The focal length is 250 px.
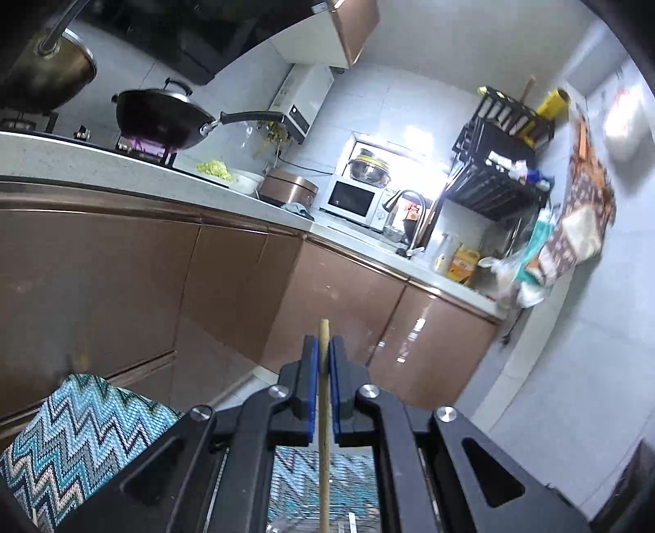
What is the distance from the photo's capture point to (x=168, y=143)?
1.614 feet

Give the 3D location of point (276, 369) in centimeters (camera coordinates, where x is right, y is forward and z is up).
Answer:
(-22.7, 113.1, -44.6)

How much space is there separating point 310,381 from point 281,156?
5.686ft

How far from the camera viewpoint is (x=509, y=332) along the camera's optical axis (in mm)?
736

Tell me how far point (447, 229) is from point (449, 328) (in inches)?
28.68

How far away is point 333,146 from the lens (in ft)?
5.002

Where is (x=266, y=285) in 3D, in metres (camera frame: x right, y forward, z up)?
(-0.205, 0.878, -0.033)

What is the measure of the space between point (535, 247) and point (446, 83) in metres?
1.460

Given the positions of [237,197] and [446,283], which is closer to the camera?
[237,197]

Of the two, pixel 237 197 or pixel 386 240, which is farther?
pixel 386 240

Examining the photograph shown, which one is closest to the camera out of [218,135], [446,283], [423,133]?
[446,283]

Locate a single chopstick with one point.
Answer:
(324,443)

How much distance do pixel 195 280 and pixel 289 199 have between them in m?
0.928

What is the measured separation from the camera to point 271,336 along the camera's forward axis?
1.116 m

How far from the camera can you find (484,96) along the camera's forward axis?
74.1 cm

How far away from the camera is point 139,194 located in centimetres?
28.3

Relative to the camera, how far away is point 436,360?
93.2 centimetres

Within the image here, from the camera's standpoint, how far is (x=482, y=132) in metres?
0.860
